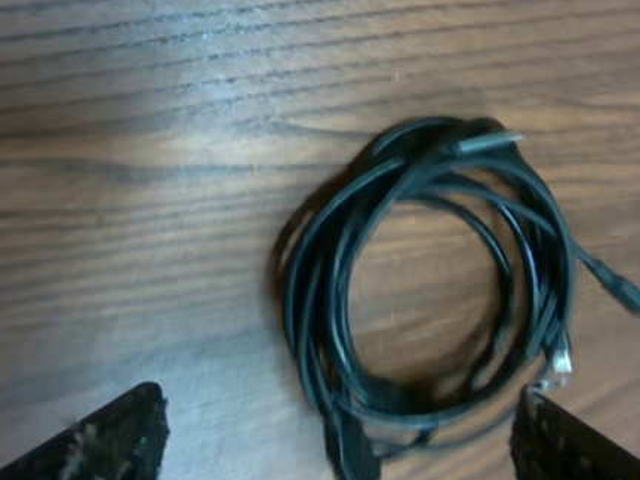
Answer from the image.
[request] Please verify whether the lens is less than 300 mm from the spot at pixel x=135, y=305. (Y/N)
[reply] Y
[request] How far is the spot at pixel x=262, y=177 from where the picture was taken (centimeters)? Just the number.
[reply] 16.9
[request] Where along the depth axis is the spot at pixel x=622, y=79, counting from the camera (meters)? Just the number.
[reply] 0.221
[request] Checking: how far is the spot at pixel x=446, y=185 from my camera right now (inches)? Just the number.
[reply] 7.4
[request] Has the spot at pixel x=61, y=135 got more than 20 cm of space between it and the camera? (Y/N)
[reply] N
